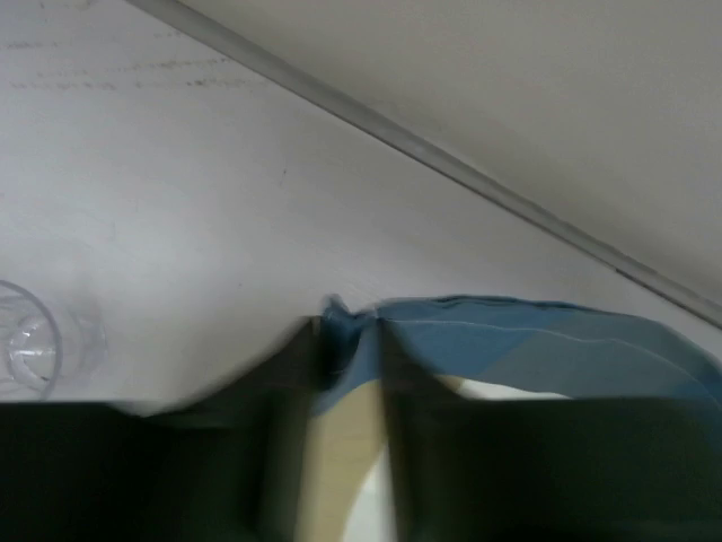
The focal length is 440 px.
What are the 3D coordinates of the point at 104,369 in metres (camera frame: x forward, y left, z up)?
(0.310, 0.184, -0.065)

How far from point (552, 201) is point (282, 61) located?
10.00 inches

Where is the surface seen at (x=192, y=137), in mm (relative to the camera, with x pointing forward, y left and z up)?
(338, 132, 108)

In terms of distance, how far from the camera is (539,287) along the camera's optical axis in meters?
0.376

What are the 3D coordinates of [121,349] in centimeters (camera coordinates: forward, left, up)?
(31.3, 17.4, -5.1)

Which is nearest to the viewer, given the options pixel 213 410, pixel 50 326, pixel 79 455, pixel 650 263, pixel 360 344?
pixel 79 455

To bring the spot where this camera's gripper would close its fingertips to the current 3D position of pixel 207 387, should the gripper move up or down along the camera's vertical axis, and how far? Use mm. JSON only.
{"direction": "down", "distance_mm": 64}

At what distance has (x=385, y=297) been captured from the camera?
13.80 inches

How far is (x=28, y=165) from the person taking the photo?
1.034ft

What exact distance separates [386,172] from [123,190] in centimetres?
20.1

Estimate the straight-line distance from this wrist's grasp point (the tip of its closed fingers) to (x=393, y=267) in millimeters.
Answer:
208

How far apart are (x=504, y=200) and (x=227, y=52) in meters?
0.261

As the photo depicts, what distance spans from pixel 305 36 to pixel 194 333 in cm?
23.1

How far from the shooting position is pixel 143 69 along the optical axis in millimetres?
337

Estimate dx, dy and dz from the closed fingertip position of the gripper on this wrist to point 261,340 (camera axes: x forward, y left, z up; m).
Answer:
(0.180, 0.071, -0.031)

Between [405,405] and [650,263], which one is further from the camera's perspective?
[650,263]

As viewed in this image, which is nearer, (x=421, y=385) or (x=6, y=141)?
(x=421, y=385)

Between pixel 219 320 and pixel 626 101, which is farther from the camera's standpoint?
pixel 219 320

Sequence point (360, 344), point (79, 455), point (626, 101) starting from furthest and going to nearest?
1. point (626, 101)
2. point (360, 344)
3. point (79, 455)

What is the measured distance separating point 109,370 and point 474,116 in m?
0.317

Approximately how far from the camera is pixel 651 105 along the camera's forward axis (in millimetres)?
239

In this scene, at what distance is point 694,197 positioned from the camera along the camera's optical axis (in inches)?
11.48

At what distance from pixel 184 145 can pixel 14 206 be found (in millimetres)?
125

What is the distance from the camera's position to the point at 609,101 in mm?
250

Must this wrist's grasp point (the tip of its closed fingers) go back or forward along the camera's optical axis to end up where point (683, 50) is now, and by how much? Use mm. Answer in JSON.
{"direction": "forward", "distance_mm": 55}

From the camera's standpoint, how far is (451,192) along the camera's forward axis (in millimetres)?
371

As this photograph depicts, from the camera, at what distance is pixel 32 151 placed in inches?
12.47
